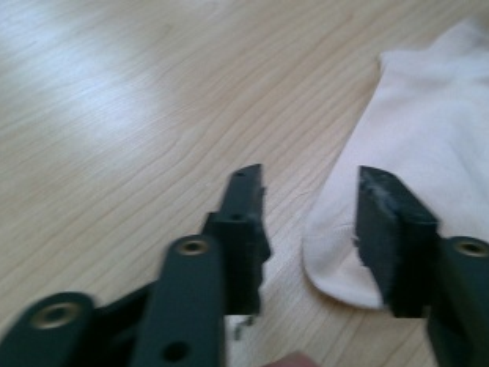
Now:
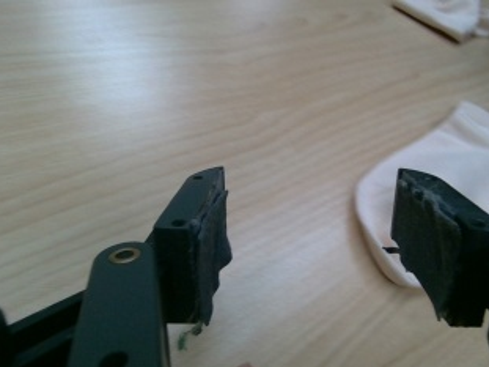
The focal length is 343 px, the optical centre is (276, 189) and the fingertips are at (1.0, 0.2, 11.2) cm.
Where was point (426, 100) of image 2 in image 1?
[366, 42]
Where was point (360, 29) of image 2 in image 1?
out of view
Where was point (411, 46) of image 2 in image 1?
out of view
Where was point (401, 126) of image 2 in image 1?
[342, 86]
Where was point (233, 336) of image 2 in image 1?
out of view
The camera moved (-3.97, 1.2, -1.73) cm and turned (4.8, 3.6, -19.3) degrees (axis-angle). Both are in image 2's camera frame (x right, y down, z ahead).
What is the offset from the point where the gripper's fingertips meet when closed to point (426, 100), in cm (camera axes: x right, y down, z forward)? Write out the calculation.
Match in image 1: (366, 42)
Lens distortion: small
With the camera's turn undone = (366, 42) rotated by (-4.8, -3.6, 19.3) degrees = (378, 109)
Disparity in x = 378 - 426 = -48 px
Pixels from centre = 378 - 276 = 102 px
Depth = (focal length · move right - pixels from centre · move ahead) / disparity = (343 · (-3.97) - 102 · (-1.73)) / (-48) = (-1361.71 - (-176.46)) / (-48) = -1185.25 / (-48) = 24.7 cm
Right of the camera = (x - centre x) · depth / focal length = (426 - 276) · 24.7 / 343 = 10.8 cm
Down from the camera = (y - centre y) · depth / focal length = (100 - 189) · 24.7 / 343 = -6.4 cm
Offset = (right, down, depth) - fingertips = (10.8, -6.4, 24.7) - (1.0, 0.2, 11.2) = (9.8, -6.6, 13.5) cm
If I closed now, would that point be between the fingertips? no
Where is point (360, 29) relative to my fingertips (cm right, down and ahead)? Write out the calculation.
Match in image 1: out of view, so can't triangulate
Estimated depth ≈ 30.3 cm
Right of the camera ≈ 7.5 cm
Down from the camera ≈ -14.3 cm
Offset = (right, down, depth) - fingertips = (7.5, -14.3, 30.3) - (1.0, 0.2, 11.2) = (6.5, -14.5, 19.1) cm
If I closed now, would that point be between the fingertips? no
